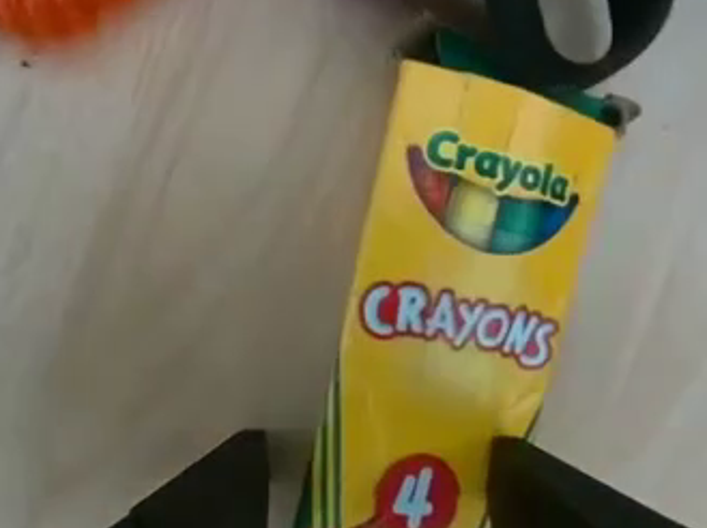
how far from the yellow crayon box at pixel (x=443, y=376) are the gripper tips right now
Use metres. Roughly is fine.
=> ~0.02 m.
